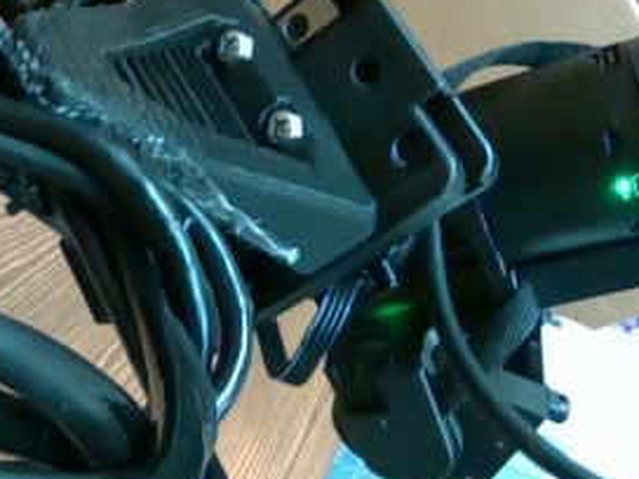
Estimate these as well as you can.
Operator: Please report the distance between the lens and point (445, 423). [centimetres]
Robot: 25.9 cm
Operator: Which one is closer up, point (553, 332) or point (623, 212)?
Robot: point (623, 212)
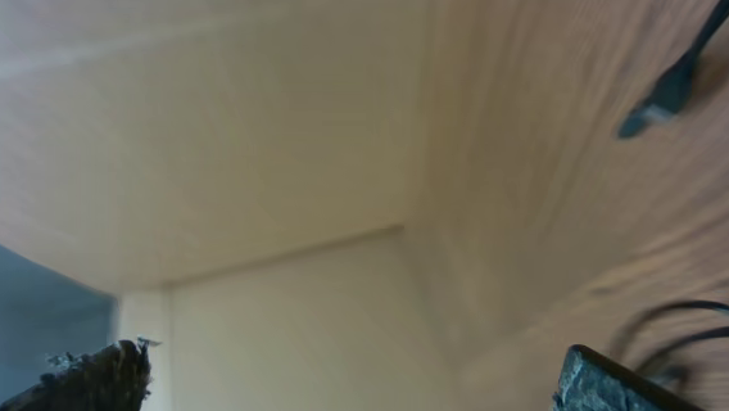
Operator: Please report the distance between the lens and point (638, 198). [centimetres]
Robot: 27.7 cm
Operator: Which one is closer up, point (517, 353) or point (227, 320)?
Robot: point (517, 353)
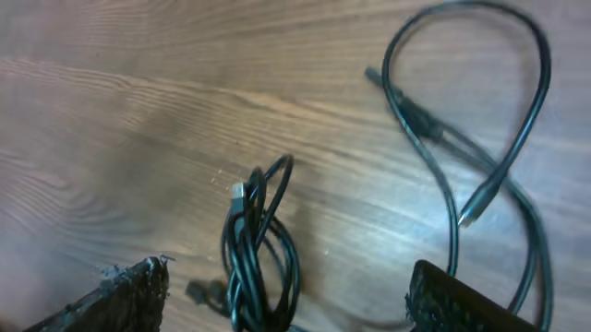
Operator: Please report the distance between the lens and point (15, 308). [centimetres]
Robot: 38.6 cm
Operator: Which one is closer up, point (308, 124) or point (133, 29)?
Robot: point (308, 124)
